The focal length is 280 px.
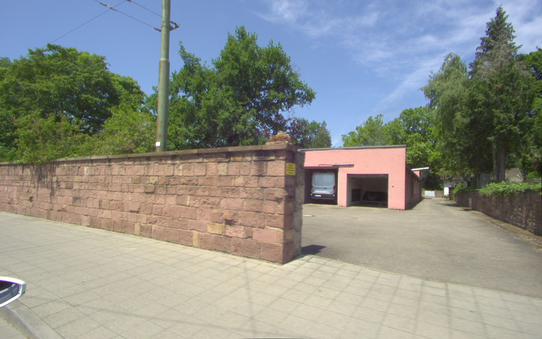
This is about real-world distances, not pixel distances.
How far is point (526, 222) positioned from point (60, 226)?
14928 millimetres

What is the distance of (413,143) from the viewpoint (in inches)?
2953

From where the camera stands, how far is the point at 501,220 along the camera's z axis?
13043 mm

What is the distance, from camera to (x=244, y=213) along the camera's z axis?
198 inches

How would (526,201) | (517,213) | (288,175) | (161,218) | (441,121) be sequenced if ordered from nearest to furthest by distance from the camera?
(288,175)
(161,218)
(526,201)
(517,213)
(441,121)

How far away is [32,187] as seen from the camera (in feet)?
33.3

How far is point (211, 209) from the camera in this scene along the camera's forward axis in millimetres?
5497

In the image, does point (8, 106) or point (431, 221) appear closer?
point (431, 221)

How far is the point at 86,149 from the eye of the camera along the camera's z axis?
908 cm

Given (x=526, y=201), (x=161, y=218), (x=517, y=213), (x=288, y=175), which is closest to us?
(x=288, y=175)

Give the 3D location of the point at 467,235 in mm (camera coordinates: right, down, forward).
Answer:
(6019, 1797, 8498)

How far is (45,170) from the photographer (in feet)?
31.5

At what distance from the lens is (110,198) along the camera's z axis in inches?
292

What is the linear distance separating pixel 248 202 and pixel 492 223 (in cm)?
1250

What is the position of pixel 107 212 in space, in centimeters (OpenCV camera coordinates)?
(-439, 98, 745)

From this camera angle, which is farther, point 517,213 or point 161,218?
point 517,213

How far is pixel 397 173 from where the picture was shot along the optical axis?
18.0 meters

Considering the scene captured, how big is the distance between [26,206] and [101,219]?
17.3ft

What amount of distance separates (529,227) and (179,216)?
11173 mm

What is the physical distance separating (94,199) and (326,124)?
48.0 meters

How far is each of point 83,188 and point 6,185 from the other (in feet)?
21.2

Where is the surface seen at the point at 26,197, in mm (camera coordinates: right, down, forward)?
(-9188, 835, 10396)
